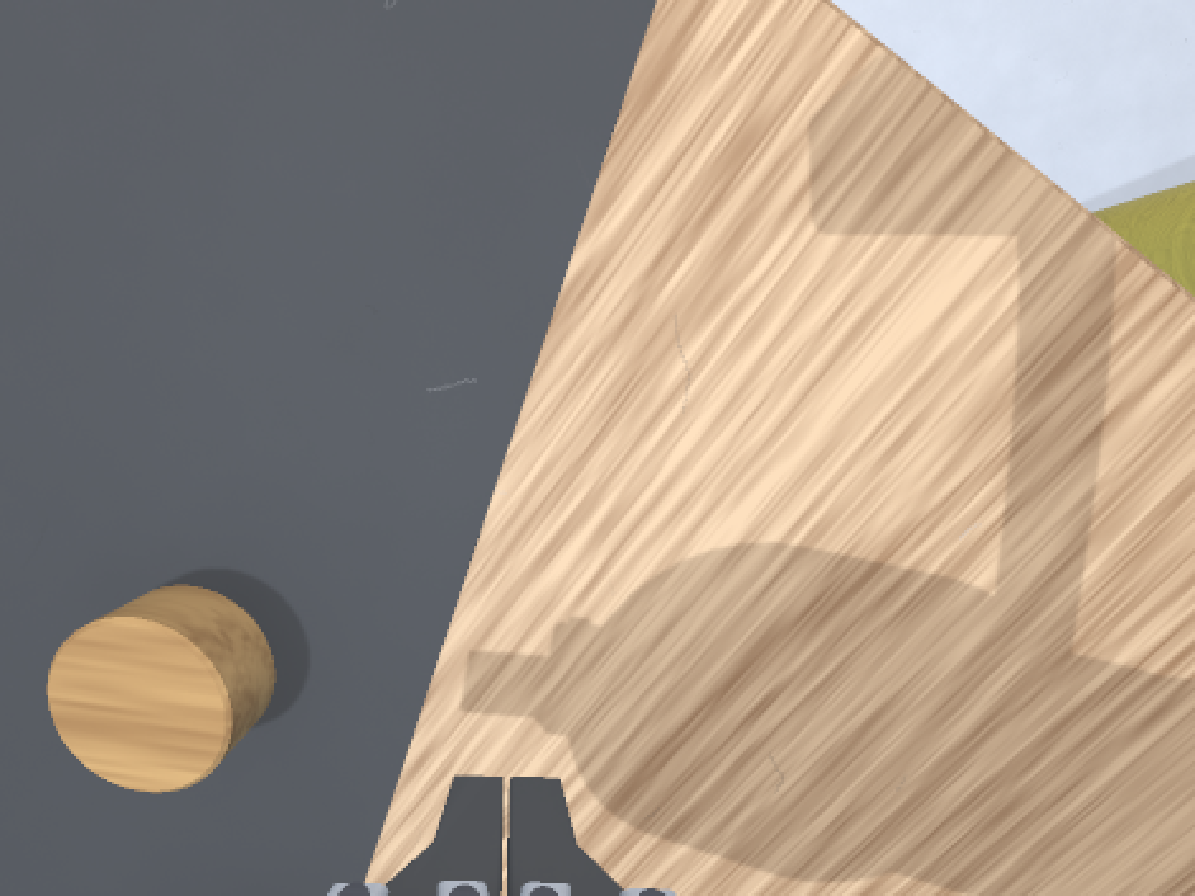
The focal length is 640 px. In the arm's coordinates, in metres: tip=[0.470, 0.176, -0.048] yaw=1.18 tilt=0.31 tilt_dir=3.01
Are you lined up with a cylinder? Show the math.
Cylinder: pixel (161, 689)
Spot straight below the gripper: (523, 696)
Gap right in the image ≈ -0.076 m
Gap up in the image ≈ 0.009 m
Image right, in the arm's axes = (cos(yaw), sin(yaw)) = (cos(1.18), sin(1.18)) = (0.381, 0.925)
Image up, in the arm's axes = (-sin(yaw), cos(yaw)) = (-0.925, 0.381)
Move = gap right × image right + gap up × image up = -0.076 × (0.381, 0.925) + 0.009 × (-0.925, 0.381) = (-0.037, -0.067) m
Goal = tip + move = (0.470, 0.176) + (-0.037, -0.067) = (0.433, 0.109) m
Length of the move = √((-0.037)² + (-0.067)²) = 0.077 m
Lined up (within 0.02 m)? 0.077 ≥ 0.02, so no
